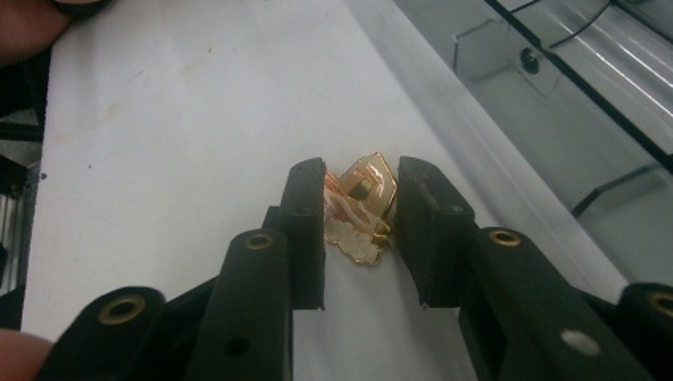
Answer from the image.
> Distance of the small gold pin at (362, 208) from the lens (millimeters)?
Roughly 105 mm.
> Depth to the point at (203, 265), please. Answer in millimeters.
117 mm, roughly.
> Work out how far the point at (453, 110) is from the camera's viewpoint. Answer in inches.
Roughly 5 in from the viewpoint.
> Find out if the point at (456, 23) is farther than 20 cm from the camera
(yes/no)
No
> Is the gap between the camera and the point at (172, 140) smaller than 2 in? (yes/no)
No
